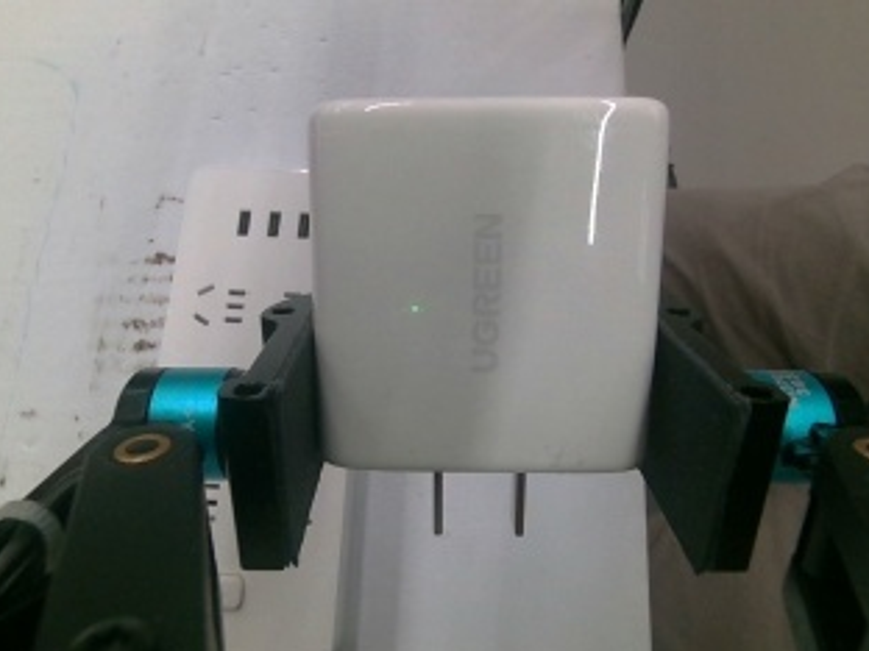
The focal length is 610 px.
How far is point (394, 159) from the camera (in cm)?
8.4
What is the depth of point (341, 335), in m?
0.090
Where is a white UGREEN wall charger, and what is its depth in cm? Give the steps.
Location: (488, 198)
Opposite edges: (488, 101), (488, 468)
Size in pixels = 468 − 101 = 367 px
Actual size ≈ 5.3 cm
Depth = focal length × actual size / size in pixels = 610 × 5.3 / 367 = 8.8 cm
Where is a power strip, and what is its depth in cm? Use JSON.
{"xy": [240, 260], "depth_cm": 27.3}
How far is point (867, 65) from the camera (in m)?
1.132
